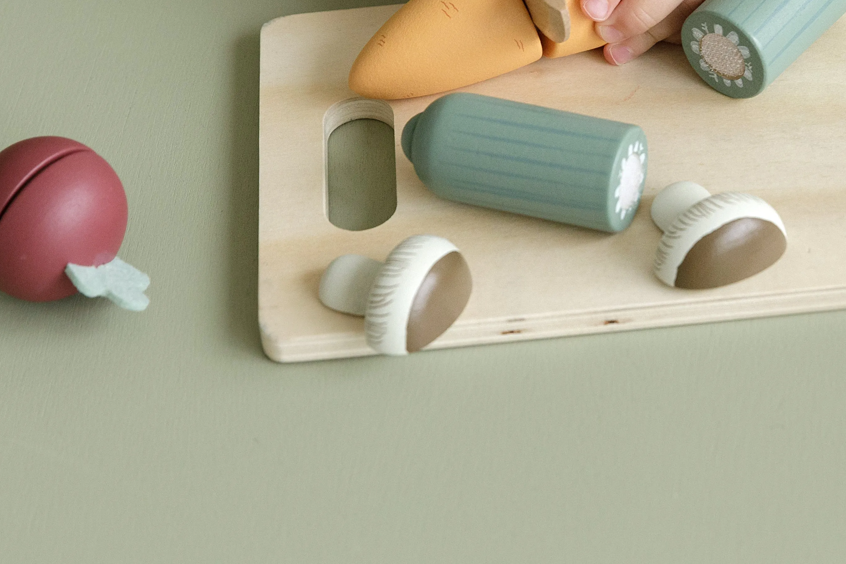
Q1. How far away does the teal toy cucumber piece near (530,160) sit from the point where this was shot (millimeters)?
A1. That's 565 millimeters.

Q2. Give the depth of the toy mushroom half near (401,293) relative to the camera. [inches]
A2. The camera is 21.3 inches from the toy mushroom half near (401,293).

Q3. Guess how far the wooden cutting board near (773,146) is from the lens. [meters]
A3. About 0.594 meters from the camera.

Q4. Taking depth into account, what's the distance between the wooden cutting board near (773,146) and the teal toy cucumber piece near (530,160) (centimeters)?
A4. Looks like 7.5 centimeters.

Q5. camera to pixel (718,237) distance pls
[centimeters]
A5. That's 54.9 centimeters.

